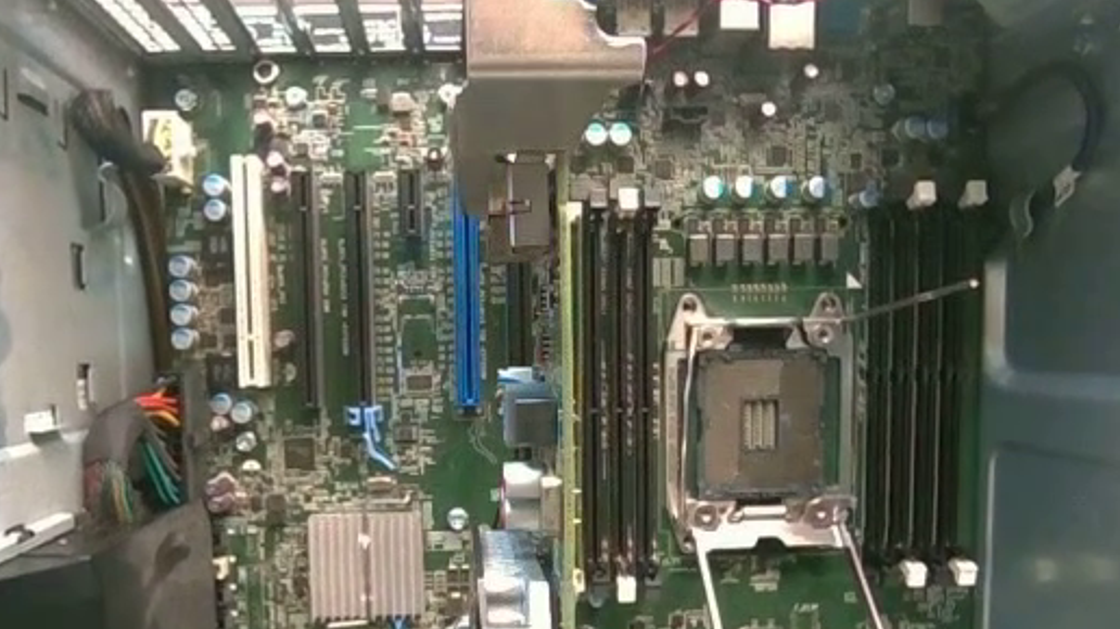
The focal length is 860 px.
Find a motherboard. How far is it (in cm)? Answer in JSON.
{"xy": [762, 198], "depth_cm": 33.3}
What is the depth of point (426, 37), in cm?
30.8
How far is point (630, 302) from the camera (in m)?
0.333
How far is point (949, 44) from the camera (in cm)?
33.1
